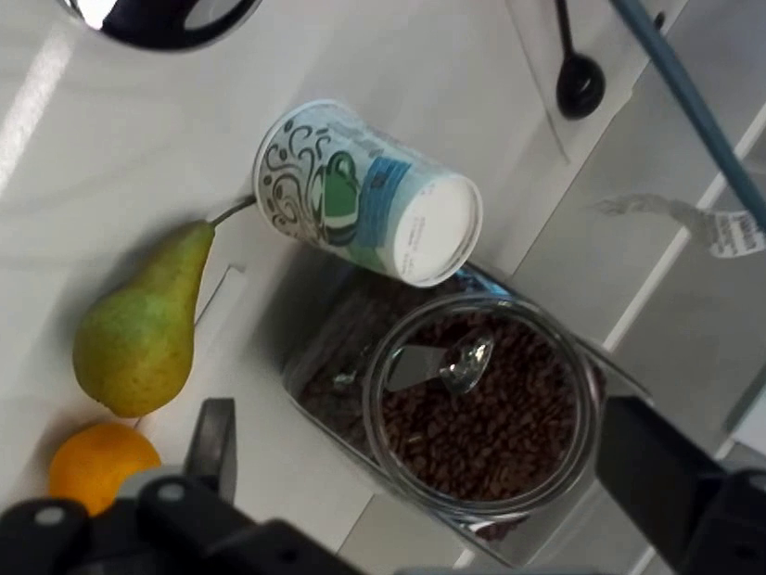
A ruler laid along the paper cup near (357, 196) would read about 0.133 metres.
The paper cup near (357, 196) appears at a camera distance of 0.341 metres.
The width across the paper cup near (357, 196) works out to 0.066 metres.
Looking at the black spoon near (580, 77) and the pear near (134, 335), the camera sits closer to the pear.
